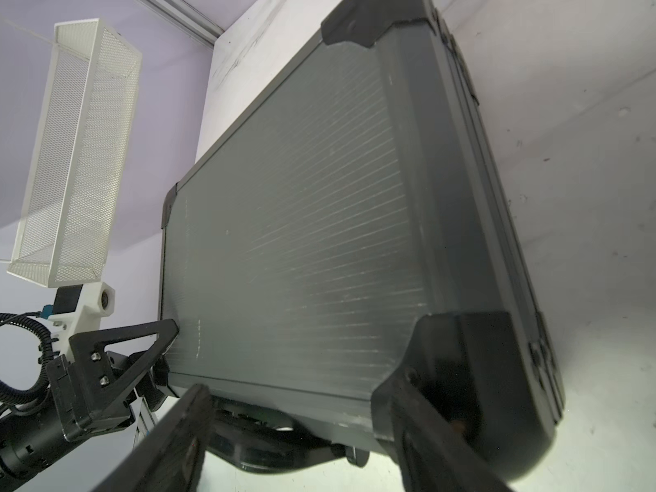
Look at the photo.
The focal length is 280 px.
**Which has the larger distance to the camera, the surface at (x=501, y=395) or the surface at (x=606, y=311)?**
The surface at (x=606, y=311).

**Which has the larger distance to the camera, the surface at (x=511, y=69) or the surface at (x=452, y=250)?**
The surface at (x=511, y=69).

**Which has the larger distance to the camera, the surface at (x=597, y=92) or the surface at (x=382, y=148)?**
The surface at (x=597, y=92).

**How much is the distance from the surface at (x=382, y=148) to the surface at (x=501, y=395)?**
9.8 cm.

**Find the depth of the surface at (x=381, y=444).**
10.7 cm.

